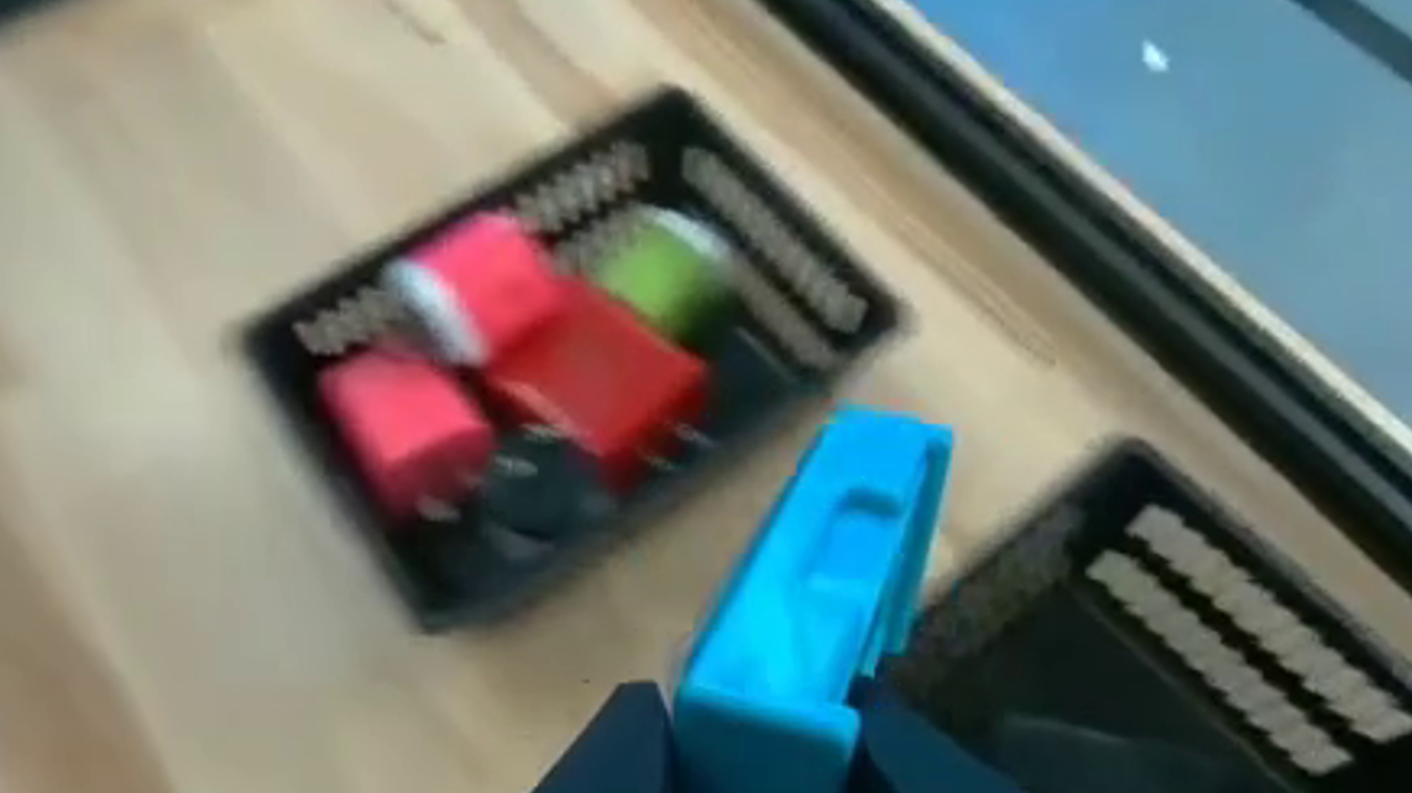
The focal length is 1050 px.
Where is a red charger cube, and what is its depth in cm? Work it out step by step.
Position in the image: (406, 415)
Endpoints: (372, 347), (452, 499)
Size in the image = √((452 - 372)² + (499 - 347)²) = 172 px
True size ≈ 5.1 cm
Depth = focal length · true size / size in the image = 1050 · 5.1 / 172 = 31.1 cm
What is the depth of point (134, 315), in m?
0.363
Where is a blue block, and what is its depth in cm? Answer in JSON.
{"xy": [811, 619], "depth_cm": 9.8}
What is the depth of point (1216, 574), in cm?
26.6
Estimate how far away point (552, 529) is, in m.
0.283
